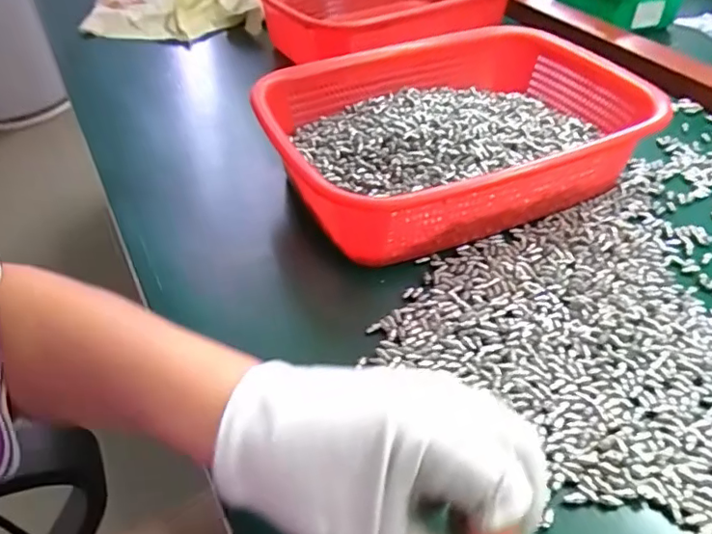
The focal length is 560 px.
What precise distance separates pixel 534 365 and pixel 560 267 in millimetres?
90

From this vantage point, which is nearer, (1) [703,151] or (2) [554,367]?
(2) [554,367]

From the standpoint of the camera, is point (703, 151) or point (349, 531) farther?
point (703, 151)

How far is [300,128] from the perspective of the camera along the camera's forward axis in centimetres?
46.5

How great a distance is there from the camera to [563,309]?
0.354 m

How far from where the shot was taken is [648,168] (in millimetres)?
471

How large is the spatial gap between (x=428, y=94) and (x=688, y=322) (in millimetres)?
276

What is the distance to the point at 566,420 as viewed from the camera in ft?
0.980

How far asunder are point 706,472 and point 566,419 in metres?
0.067

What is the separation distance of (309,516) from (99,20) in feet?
2.291

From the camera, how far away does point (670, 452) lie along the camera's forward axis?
0.933ft

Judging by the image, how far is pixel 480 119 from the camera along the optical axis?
18.27 inches

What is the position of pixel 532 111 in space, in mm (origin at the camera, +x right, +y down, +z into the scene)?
(155, -138, 495)

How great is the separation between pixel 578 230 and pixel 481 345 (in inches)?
5.25

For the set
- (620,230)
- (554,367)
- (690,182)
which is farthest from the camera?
(690,182)

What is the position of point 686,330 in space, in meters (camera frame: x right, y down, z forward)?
(0.200, 0.038, 0.340)

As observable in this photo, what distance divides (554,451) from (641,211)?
0.232 meters

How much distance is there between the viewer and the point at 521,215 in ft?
1.329

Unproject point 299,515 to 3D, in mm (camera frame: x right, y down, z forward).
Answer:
(-20, 89, 201)

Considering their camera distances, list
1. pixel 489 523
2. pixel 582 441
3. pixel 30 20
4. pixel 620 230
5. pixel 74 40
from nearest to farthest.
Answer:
1. pixel 489 523
2. pixel 582 441
3. pixel 620 230
4. pixel 74 40
5. pixel 30 20

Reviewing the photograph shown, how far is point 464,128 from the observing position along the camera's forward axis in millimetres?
440

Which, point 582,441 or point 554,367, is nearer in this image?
point 582,441

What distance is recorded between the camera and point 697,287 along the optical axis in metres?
0.371
